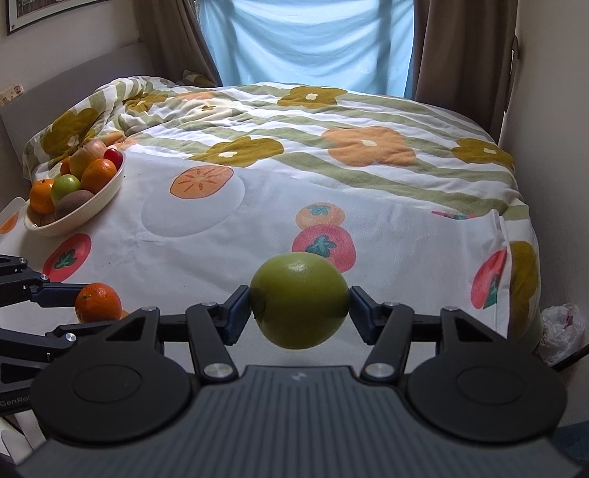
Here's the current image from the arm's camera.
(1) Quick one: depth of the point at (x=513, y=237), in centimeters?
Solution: 42.9 centimeters
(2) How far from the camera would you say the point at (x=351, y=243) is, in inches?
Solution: 9.8 inches
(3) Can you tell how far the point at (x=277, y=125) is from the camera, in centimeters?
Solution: 88.4 centimeters
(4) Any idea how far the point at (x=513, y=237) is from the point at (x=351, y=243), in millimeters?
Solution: 427 millimeters
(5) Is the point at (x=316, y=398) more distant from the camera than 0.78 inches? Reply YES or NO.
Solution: YES
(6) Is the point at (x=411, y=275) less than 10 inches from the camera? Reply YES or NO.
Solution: YES
